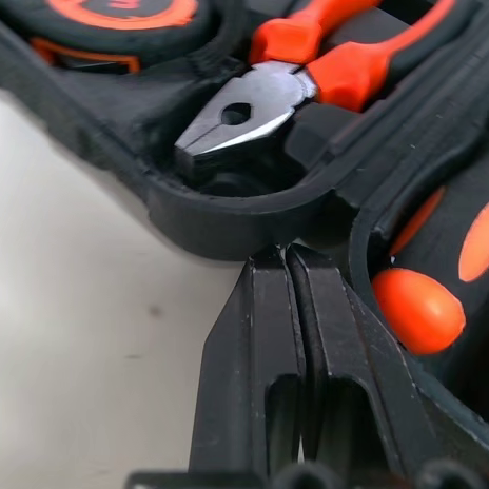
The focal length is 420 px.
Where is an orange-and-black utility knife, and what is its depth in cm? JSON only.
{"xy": [83, 25], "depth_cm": 11.1}
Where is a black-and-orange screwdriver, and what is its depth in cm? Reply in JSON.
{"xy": [451, 251], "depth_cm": 9.6}
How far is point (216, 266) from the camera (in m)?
0.112
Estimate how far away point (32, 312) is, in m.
0.097
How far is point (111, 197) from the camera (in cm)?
11.7
